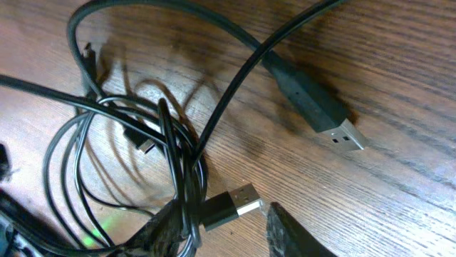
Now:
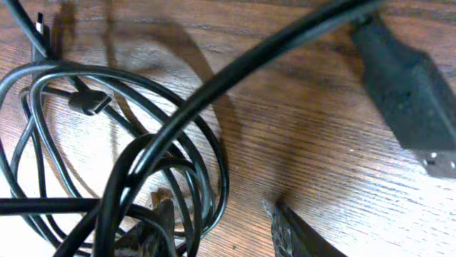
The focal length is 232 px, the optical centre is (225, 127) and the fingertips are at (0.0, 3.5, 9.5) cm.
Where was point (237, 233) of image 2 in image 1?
[235, 223]
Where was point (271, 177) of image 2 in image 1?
[266, 191]
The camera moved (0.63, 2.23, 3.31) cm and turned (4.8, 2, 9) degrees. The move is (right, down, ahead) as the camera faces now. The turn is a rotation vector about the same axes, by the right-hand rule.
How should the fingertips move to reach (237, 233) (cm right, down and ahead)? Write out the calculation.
Same point in image 1: (235, 223)
Lens distortion: small
Without the rotation = (235, 223) rotated by (-4.8, -2, -9) degrees = (244, 244)
Disparity in y = 244 - 233 = 11 px
Pixels from centre = 244 - 127 = 117 px
Depth = (focal length * move down - pixels from centre * move ahead) / disparity = (232 * 2.23 - 117 * 3.31) / 11 = (517.36 - 387.27) / 11 = 130.09 / 11 = 11.8 cm
Right of the camera = (x - centre x) * depth / focal length = (237 - 225) * 11.8 / 232 = 0.6 cm
Down from the camera = (y - centre y) * depth / focal length = (233 - 127) * 11.8 / 232 = 5.4 cm
Offset = (right, down, depth) - fingertips = (0.6, 5.4, 11.8) - (0.0, 3.5, 9.5) = (0.6, 1.9, 2.3) cm
If I closed now, would that point be between the fingertips? no
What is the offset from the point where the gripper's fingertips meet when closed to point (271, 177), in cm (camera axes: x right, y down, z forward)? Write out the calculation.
Same point in image 1: (266, 191)
Lens distortion: small
Without the rotation = (266, 191) rotated by (-4.8, -2, -9) degrees = (270, 205)
Disparity in y = 205 - 177 = 28 px
Pixels from centre = 205 - 127 = 78 px
Depth = (focal length * move down - pixels from centre * move ahead) / disparity = (232 * 2.23 - 78 * 3.31) / 28 = (517.36 - 258.18) / 28 = 259.18 / 28 = 9.3 cm
Right of the camera = (x - centre x) * depth / focal length = (271 - 225) * 9.3 / 232 = 1.8 cm
Down from the camera = (y - centre y) * depth / focal length = (177 - 127) * 9.3 / 232 = 2.0 cm
Offset = (right, down, depth) - fingertips = (1.8, 2.0, 9.3) - (0.0, 3.5, 9.5) = (1.8, -1.5, -0.2) cm
If I closed now, would that point be between the fingertips? maybe
